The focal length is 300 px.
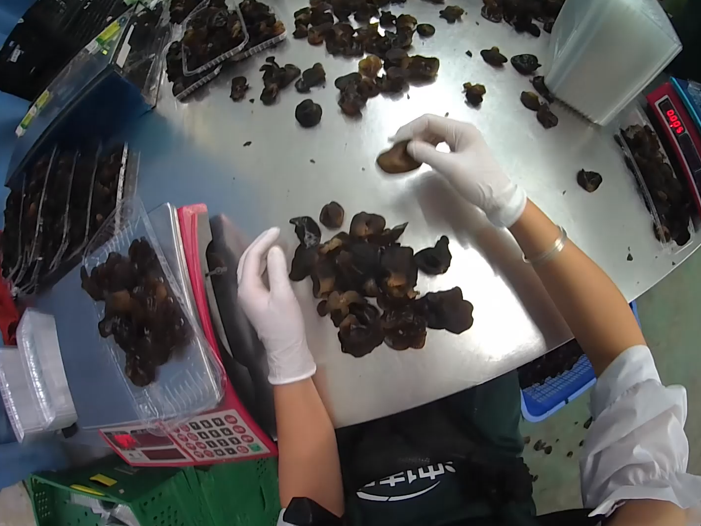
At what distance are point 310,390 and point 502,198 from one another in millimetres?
274

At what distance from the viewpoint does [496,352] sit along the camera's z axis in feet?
1.03

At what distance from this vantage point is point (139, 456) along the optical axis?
0.31 meters

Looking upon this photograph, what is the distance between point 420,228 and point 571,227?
0.694ft

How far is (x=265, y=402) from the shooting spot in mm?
345

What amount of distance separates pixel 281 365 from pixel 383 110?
1.141 ft

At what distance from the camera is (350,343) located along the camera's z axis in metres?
0.32

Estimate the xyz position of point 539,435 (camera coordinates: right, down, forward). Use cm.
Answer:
(84.2, 77.0, 99.4)

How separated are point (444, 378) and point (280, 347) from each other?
187mm

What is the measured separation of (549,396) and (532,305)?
0.79 metres

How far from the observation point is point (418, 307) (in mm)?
322

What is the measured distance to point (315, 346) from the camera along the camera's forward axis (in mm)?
364

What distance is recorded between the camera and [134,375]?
0.24 meters

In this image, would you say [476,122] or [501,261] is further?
[476,122]

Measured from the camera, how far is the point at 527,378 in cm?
95.3

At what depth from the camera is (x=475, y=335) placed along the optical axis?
0.32 m

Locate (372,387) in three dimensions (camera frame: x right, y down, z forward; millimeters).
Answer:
(26, 145, 332)

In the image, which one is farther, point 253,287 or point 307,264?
point 307,264

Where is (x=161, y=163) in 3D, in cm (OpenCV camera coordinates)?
(-33.0, -17.5, 43.3)

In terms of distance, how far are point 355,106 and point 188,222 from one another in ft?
0.86

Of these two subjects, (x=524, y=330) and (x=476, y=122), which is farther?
(x=476, y=122)
